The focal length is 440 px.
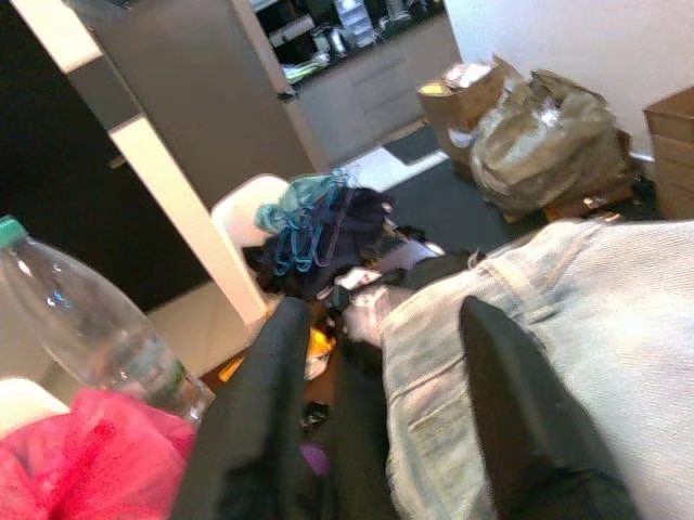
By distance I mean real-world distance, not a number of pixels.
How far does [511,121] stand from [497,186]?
25.7 centimetres

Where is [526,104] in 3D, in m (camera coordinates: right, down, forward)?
(0.660, -0.581, 1.665)

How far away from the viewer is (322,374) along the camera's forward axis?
0.511 m

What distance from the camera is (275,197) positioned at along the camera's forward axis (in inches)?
48.28

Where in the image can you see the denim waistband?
(422, 368)

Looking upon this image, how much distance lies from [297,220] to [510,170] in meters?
0.813

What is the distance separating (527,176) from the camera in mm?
1516

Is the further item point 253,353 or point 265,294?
point 265,294

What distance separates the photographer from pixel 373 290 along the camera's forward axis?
560 millimetres

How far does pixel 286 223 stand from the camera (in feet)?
3.814

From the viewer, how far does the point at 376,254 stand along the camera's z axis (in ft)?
3.444

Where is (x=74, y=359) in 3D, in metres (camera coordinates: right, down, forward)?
(-0.245, 0.089, 0.389)

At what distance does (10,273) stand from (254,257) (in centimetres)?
76.5

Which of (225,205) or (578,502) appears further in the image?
(225,205)

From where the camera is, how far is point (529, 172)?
151.1 cm

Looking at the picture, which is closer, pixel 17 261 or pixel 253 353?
pixel 253 353

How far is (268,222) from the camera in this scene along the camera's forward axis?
46.88 inches

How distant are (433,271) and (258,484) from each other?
19.18 inches
